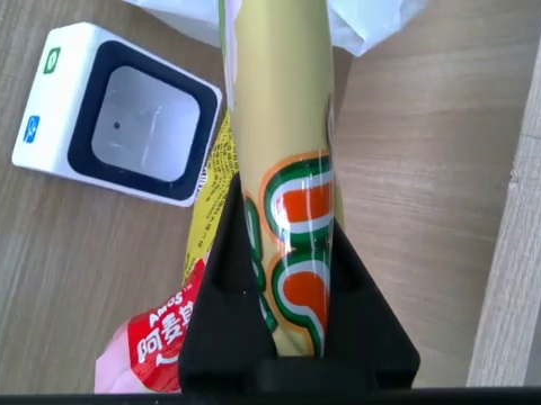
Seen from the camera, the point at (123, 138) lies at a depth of 0.267 metres.
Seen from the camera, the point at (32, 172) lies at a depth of 0.247 metres.
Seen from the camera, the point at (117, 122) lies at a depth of 0.262 metres.
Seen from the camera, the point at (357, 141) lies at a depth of 0.387 metres.
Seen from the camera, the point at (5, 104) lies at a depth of 0.238 metres.
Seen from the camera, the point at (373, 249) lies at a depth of 0.346 metres.
